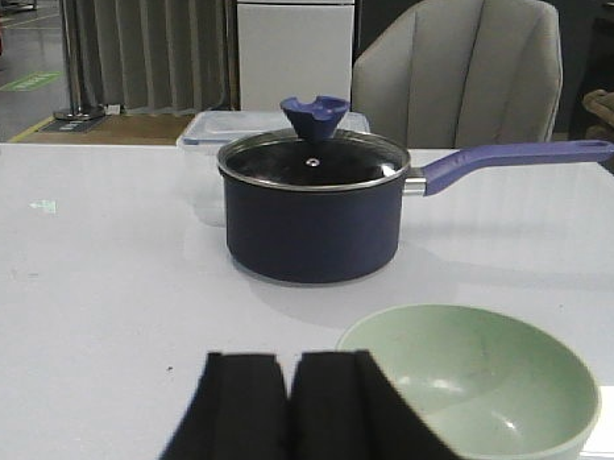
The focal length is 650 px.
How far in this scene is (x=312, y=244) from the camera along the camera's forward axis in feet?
1.747

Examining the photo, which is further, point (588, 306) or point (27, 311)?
point (588, 306)

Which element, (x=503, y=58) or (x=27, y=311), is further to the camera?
(x=503, y=58)

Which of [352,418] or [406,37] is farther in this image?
[406,37]

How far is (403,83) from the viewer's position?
1.600m

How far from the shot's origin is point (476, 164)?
22.94 inches

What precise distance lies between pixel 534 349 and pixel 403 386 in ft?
0.261

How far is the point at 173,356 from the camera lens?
0.452 m

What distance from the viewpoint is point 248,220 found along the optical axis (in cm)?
54.5

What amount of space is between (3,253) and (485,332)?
0.435m

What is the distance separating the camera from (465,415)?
0.395 m

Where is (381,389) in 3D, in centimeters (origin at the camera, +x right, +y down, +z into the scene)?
(1.1, 2.4, 10.0)

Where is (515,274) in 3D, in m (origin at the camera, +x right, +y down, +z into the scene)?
(0.182, 0.039, 0.580)

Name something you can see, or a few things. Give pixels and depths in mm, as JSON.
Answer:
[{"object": "pale green bowl", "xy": [478, 388], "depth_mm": 408}]

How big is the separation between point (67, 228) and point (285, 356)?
312 millimetres

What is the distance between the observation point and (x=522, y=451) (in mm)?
366

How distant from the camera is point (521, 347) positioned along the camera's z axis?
1.303 feet

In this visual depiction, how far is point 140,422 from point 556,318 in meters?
0.323
